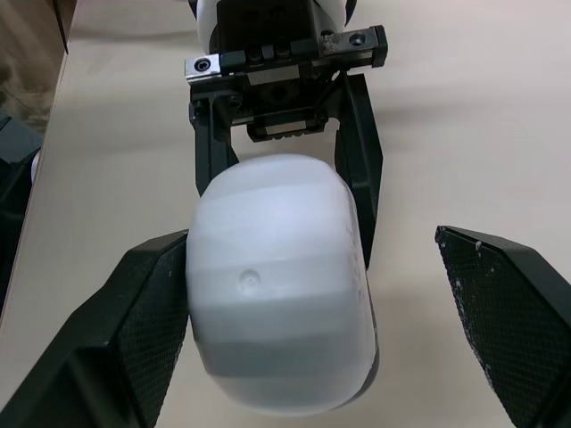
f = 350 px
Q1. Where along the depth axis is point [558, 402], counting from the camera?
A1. It's roughly 61 millimetres from the lens.

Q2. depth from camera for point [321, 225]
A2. I'd say 82 millimetres.

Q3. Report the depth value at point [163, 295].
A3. The depth is 72 millimetres.

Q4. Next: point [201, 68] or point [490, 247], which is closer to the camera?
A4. Looks like point [490, 247].

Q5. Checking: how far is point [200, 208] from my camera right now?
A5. 88 millimetres from the camera.

